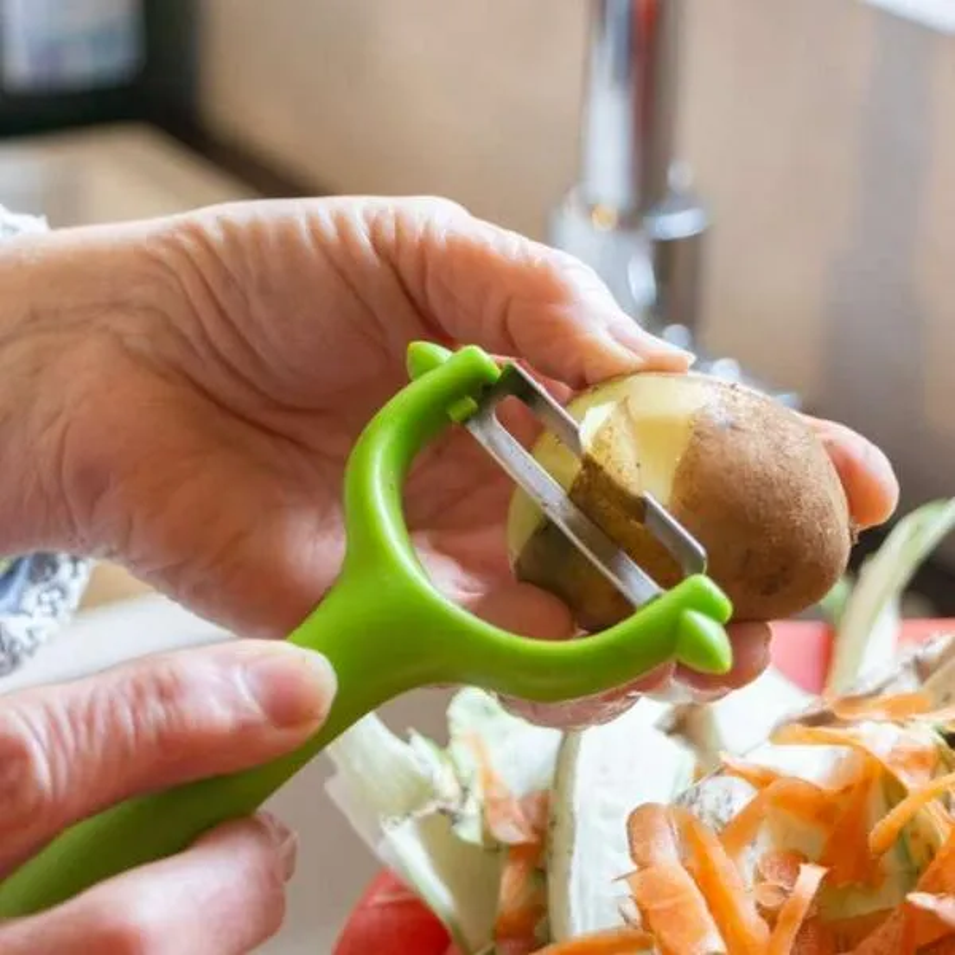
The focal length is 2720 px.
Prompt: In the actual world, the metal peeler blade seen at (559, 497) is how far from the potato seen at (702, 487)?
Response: 2.6 centimetres

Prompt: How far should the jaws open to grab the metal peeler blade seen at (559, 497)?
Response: 1.3 centimetres

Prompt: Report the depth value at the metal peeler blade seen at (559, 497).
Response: 49.4 centimetres

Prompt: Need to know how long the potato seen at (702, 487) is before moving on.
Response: 6.0 centimetres

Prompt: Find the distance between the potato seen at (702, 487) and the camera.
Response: 49.5 centimetres

